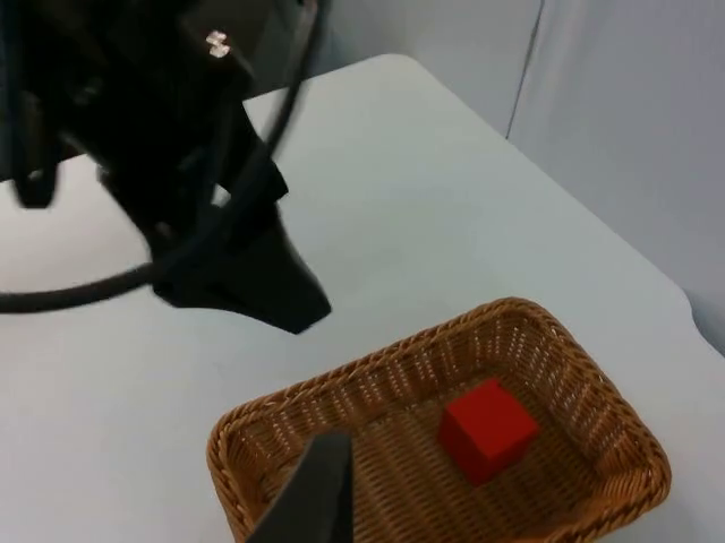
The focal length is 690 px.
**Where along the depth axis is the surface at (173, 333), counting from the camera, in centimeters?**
Around 60.2 cm.

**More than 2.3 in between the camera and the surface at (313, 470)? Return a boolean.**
True

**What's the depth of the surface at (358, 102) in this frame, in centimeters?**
Around 81.2 cm.

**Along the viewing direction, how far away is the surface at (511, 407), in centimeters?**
Around 49.7 cm.

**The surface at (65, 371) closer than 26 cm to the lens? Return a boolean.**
False

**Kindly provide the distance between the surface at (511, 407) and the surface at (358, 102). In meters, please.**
Around 0.453 m.

